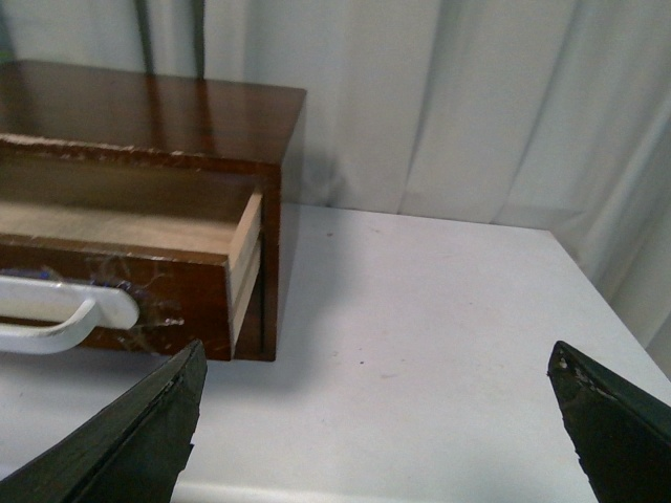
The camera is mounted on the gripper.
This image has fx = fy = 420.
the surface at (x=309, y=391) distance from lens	39.4 centimeters
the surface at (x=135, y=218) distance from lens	36.2 centimeters
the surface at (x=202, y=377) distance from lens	9.7 centimeters
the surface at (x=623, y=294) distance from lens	69.6 centimeters
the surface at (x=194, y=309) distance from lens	23.8 centimeters
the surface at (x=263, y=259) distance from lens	34.1 centimeters
